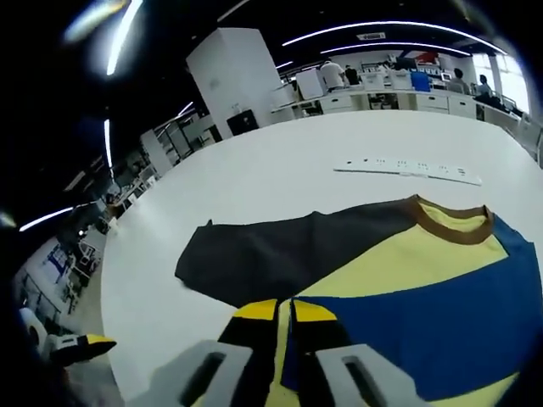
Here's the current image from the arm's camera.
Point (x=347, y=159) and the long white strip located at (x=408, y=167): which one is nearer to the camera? long white strip located at (x=408, y=167)
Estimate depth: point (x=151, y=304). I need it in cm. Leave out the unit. 21.5
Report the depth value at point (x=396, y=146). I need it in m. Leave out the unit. 0.316
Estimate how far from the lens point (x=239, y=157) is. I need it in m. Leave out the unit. 0.618
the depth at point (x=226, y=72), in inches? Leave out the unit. 80.5
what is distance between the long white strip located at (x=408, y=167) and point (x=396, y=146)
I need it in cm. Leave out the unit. 10.2
